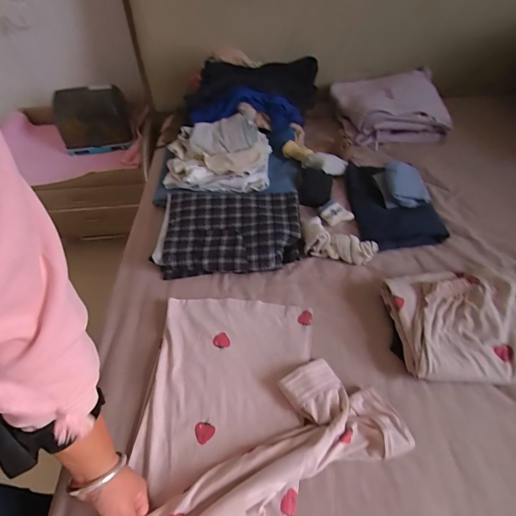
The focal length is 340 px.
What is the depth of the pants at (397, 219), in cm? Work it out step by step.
Opposite edges: (346, 168), (445, 240)
Physical size ~ 29.3 cm
Apparent size = sqrt((445 - 346)**2 + (240 - 168)**2) = 122 px
Distance from the camera = focal length * physical size / apparent size = 340 * 29.3 / 122 = 81.7 cm
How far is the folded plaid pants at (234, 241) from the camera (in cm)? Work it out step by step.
Opposite edges: (158, 238), (301, 237)
Physical size ~ 31.8 cm
Apparent size = sqrt((301 - 158)**2 + (238 - 237)**2) = 143 px
Distance from the camera = focal length * physical size / apparent size = 340 * 31.8 / 143 = 75.6 cm
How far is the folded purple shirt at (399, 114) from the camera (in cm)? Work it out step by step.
Opposite edges: (339, 120), (444, 103)
Physical size ~ 31.8 cm
Apparent size = sqrt((444 - 339)**2 + (120 - 103)**2) = 106 px
Distance from the camera = focal length * physical size / apparent size = 340 * 31.8 / 106 = 102.0 cm
